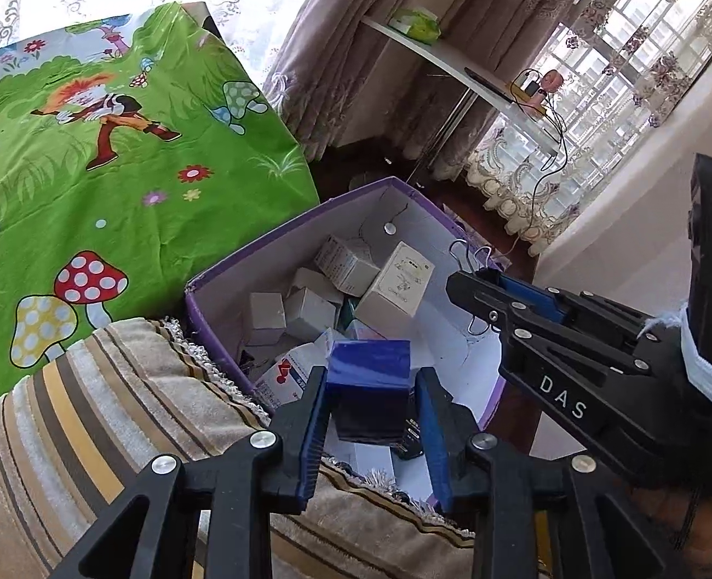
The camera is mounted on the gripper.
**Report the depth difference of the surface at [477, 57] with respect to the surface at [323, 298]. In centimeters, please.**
77.8

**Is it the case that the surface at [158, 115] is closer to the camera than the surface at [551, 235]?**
Yes.

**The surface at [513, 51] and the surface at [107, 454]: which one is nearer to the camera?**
surface at [107, 454]

